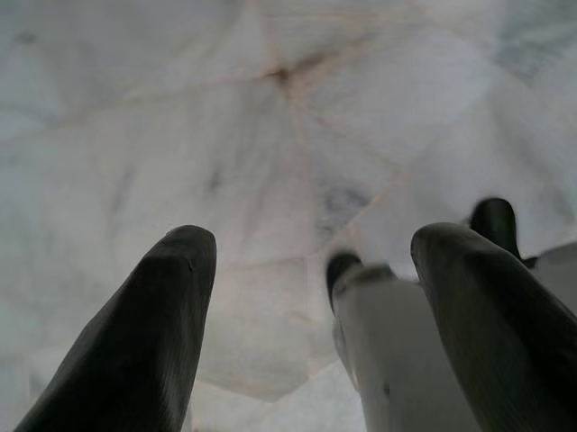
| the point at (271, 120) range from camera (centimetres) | 61.4 |
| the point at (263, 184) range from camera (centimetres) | 62.2 |
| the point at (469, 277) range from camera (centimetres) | 7.3 |
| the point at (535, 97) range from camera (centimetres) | 58.1 |
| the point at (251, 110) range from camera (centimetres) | 61.5 |
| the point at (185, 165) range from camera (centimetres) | 63.0 |
